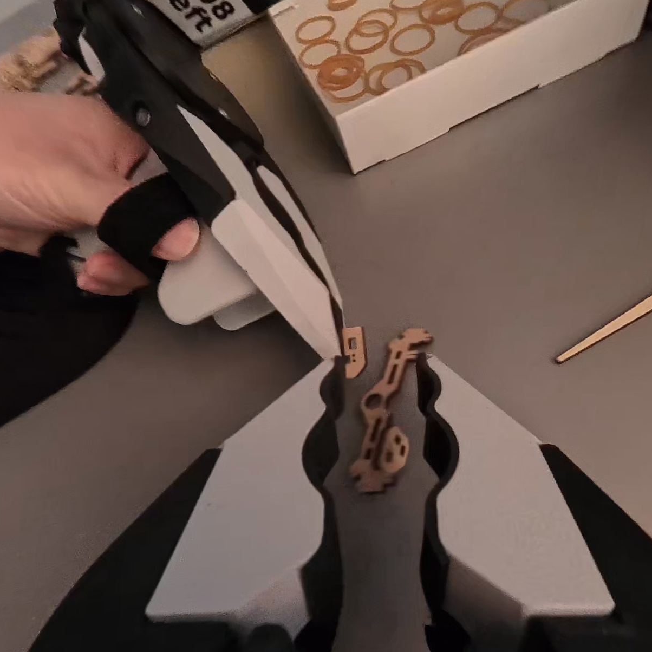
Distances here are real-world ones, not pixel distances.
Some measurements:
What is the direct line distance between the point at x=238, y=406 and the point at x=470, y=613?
Approximately 15.6 cm.
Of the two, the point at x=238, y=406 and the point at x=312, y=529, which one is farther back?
Probably the point at x=238, y=406.
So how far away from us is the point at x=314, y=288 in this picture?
Approximately 16.6 cm.
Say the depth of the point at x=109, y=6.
Estimated at 18.7 cm.
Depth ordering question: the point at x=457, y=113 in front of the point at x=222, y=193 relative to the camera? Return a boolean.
False
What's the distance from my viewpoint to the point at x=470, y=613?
I'd say 6.1 cm.
